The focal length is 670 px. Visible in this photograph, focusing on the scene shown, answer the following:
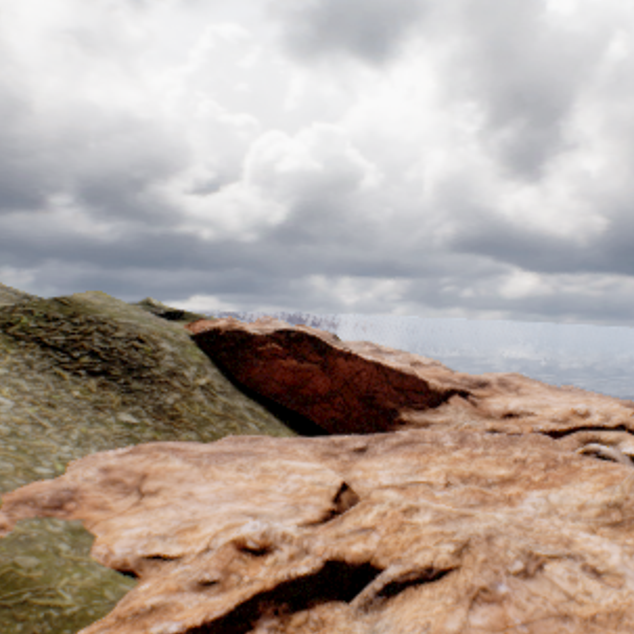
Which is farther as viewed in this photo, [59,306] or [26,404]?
[59,306]

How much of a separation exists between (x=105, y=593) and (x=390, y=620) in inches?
427

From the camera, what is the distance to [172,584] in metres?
26.5

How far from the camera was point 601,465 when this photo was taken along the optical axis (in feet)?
144

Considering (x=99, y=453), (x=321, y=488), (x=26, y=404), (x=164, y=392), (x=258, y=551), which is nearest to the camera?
(x=258, y=551)

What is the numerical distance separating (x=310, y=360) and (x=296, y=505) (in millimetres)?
28370

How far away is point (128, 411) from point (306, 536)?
76.0ft

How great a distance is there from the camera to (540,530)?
108 ft

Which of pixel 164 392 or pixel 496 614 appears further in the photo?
pixel 164 392

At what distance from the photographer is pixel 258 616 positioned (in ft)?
80.8

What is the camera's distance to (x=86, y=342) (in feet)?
175

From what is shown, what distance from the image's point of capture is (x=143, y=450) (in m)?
39.7

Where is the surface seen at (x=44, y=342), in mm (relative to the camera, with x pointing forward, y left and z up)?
(52426, 19790, -1715)

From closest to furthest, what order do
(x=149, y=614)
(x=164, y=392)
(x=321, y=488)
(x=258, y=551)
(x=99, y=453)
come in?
(x=149, y=614) → (x=258, y=551) → (x=321, y=488) → (x=99, y=453) → (x=164, y=392)

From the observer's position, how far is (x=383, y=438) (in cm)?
4800

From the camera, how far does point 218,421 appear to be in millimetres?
50367

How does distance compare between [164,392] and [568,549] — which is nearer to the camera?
[568,549]

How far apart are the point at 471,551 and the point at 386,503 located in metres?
5.33

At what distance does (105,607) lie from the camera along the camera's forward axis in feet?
85.5

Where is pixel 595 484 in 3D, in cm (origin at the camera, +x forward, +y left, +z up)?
(4121, -1754, -1044)

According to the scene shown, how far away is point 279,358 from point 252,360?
2409mm

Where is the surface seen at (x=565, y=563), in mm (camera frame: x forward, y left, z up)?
(27562, -10378, -10134)

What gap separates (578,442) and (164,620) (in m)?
35.8
